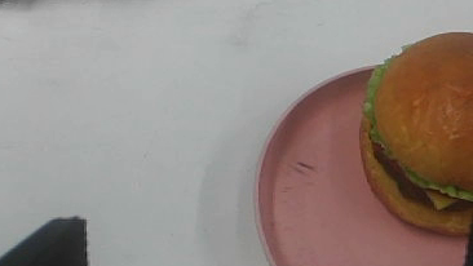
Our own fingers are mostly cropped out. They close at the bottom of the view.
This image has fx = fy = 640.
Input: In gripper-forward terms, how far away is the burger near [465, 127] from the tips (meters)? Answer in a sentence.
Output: In the gripper's forward direction, the gap from the tips to the burger near [465, 127] measures 0.183 metres.
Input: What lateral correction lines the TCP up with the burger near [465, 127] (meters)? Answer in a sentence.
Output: The lateral offset of the burger near [465, 127] from the gripper fingertips is 0.095 metres to the right.
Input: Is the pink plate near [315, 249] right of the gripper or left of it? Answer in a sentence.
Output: Aligning the TCP with the pink plate near [315, 249] requires a shift to the right.
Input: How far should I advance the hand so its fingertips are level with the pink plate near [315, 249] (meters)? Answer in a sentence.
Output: In the pointing direction, the distance still to close between the jaws and the pink plate near [315, 249] is 0.217 metres.
